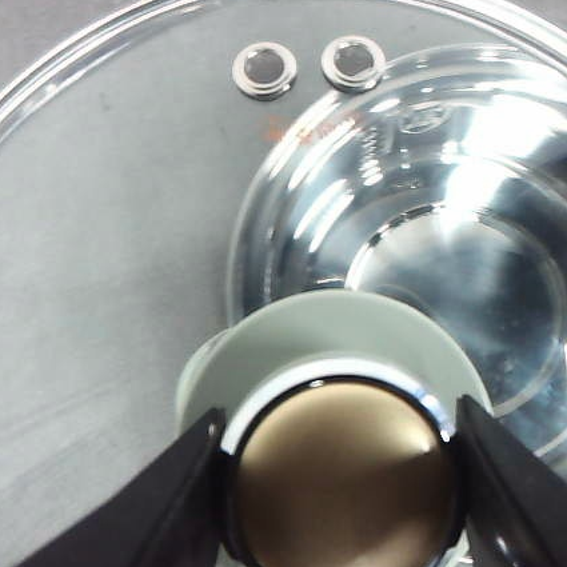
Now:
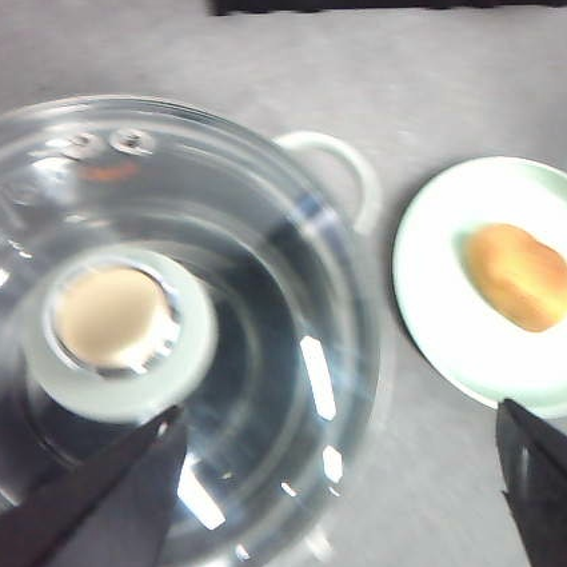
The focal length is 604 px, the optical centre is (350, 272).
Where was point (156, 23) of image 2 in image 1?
out of view
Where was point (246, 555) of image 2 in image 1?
hidden
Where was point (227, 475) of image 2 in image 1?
hidden
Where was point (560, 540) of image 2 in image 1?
on the gripper
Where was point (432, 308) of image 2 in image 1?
out of view
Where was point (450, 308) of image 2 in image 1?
out of view
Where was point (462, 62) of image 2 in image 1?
out of view
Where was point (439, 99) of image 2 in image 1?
out of view
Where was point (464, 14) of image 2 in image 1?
out of view
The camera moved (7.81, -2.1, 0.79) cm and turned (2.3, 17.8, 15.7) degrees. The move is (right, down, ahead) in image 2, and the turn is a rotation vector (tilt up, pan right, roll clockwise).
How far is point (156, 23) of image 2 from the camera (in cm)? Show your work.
Match in image 1: out of view, so can't triangulate
Depth: about 48.5 cm
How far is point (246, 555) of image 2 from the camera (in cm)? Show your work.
Match in image 1: hidden, so can't triangulate
Depth: about 26.7 cm
